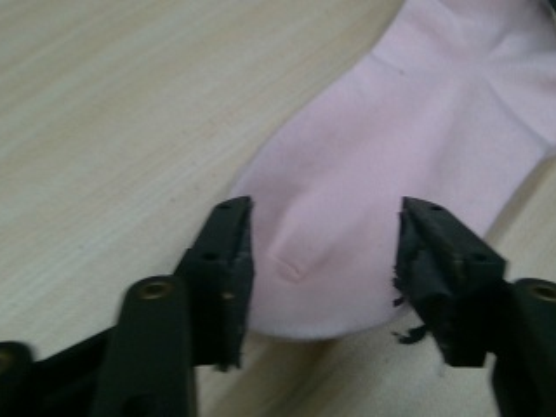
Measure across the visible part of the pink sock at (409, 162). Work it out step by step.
Actual size ~ 7.5 cm
Edge pixels: (337, 82), (467, 225)
Size in the image = sqrt((467 - 337)**2 + (225 - 82)**2) = 193 px
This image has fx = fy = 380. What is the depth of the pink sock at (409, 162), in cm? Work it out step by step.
Depth = focal length * actual size / size in the image = 380 * 7.5 / 193 = 14.8 cm
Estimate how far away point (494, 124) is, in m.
0.152
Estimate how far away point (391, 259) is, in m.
0.111
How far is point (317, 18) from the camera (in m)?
0.177
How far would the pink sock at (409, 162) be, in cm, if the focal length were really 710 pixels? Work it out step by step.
Depth = focal length * actual size / size in the image = 710 * 7.5 / 193 = 27.6 cm
